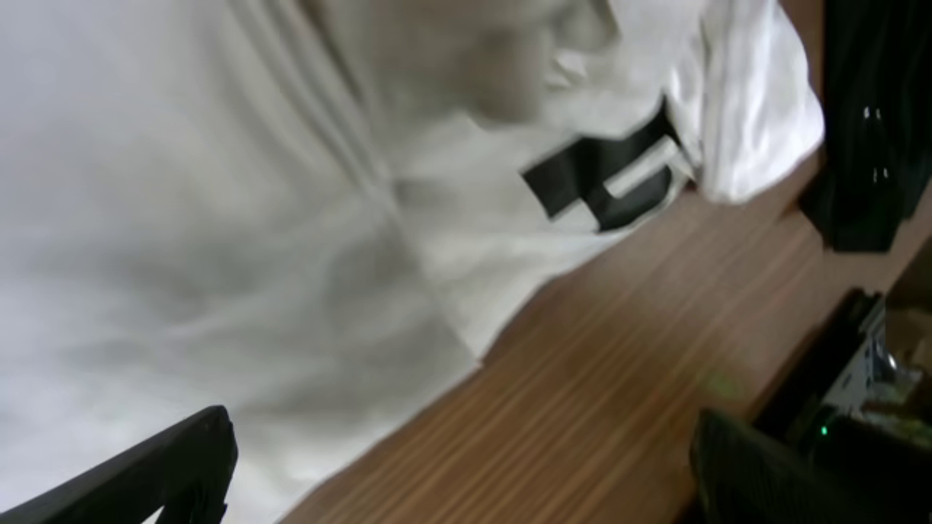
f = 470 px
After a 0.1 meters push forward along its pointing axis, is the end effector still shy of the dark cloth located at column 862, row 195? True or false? true
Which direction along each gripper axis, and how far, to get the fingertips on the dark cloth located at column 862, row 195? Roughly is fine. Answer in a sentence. Measured from the fingertips in the tool frame, the dark cloth located at column 862, row 195 lies 0.27 meters right, 0.03 meters down and 0.24 meters forward.
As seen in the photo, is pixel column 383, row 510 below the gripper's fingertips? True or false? True.
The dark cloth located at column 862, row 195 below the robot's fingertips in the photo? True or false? False.
